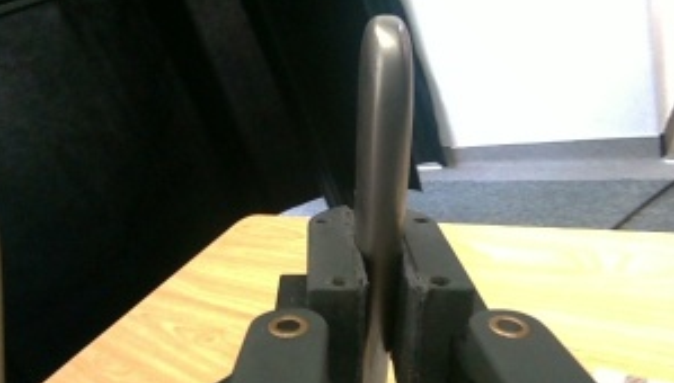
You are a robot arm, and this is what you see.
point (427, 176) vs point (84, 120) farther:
point (427, 176)
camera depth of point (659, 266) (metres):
0.3
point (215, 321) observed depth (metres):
0.5
